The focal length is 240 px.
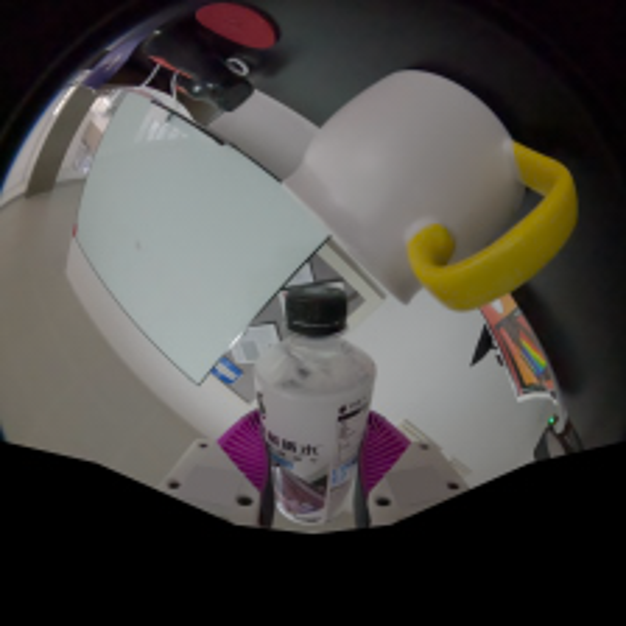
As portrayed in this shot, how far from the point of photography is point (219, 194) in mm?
586

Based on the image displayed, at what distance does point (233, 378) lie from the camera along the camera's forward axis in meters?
1.365

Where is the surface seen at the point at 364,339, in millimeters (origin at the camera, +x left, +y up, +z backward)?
(-253, -135, -1186)

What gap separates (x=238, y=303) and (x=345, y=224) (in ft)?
2.306

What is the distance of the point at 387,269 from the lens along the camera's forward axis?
0.076 m

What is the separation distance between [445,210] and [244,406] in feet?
5.281

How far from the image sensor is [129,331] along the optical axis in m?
1.387

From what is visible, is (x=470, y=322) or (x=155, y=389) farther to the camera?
(x=155, y=389)

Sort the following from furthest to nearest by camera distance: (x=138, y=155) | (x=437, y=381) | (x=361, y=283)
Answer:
(x=437, y=381) → (x=361, y=283) → (x=138, y=155)

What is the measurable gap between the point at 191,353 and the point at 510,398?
196.8 centimetres

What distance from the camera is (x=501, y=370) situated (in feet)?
3.751

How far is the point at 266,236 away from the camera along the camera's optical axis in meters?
0.621

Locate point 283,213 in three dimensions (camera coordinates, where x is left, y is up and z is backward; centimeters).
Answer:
(7.6, 25.1, -58.6)

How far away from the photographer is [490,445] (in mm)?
1418

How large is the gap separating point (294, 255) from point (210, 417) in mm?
1501

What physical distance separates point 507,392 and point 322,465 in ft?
5.855

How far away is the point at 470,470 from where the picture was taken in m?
1.578

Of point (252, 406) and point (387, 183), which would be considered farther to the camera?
point (252, 406)

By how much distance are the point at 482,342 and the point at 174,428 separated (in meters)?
2.008

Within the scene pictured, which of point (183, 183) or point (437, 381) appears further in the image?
point (437, 381)

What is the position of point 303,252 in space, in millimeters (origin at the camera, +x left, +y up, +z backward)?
(27, 154, -624)

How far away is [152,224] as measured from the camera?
2.195ft

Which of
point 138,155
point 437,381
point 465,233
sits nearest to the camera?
point 465,233
